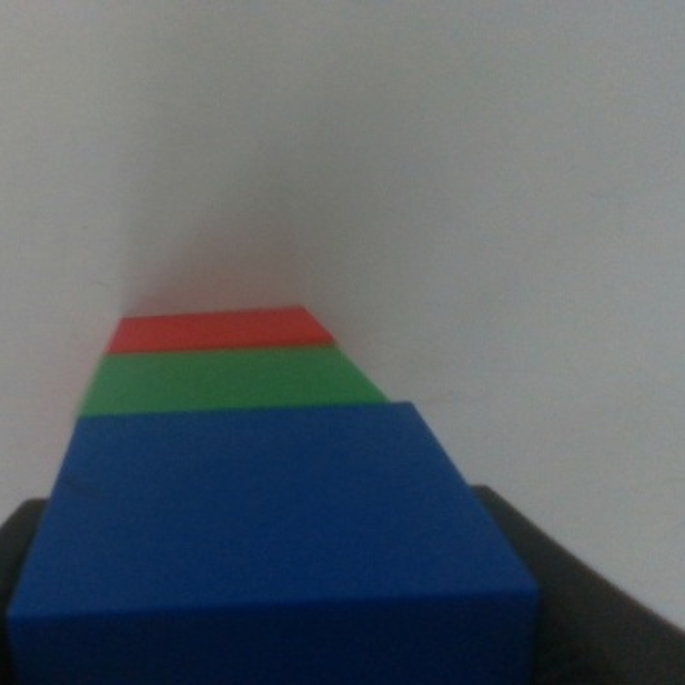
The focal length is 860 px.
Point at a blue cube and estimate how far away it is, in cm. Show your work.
Position in the image: (271, 548)
Opposite edges: (33, 544), (507, 544)
Apparent size = 507 − 33 = 474 px
Real size ≈ 5.6 cm
Depth = focal length × real size / apparent size = 860 × 5.6 / 474 = 10.2 cm
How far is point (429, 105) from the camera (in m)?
0.231
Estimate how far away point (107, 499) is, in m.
0.117
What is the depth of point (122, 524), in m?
0.111
